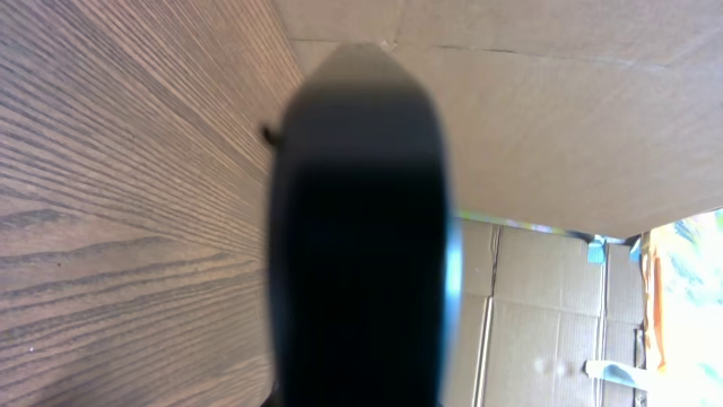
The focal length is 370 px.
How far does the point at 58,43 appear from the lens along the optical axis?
164mm

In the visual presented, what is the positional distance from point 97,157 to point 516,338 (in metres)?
1.094

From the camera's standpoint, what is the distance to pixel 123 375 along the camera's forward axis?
238 millimetres

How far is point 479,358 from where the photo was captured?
1031mm

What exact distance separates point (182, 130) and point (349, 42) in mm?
244

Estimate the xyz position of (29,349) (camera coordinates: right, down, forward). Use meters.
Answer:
(-0.158, 0.069, 0.172)

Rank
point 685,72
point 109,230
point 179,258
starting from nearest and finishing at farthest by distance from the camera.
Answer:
point 109,230, point 179,258, point 685,72

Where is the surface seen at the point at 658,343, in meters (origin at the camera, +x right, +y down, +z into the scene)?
(0.805, 0.378, 0.989)

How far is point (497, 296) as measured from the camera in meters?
1.061

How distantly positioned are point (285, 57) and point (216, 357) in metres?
0.336

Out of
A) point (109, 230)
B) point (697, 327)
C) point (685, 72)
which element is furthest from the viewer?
point (697, 327)

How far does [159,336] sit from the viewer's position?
10.60 inches

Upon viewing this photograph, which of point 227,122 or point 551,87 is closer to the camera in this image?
point 227,122

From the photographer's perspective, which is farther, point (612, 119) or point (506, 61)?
point (612, 119)

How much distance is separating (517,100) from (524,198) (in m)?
0.423

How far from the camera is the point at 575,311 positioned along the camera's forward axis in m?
1.028

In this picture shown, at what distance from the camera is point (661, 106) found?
1.493 ft

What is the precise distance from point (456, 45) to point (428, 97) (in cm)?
11.7

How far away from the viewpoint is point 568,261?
41.66 inches

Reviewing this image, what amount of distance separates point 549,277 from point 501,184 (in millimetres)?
426

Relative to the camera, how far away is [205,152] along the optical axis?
293mm

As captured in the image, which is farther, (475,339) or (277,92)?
(475,339)

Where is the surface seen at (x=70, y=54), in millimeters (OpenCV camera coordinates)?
(-137, -70, 170)
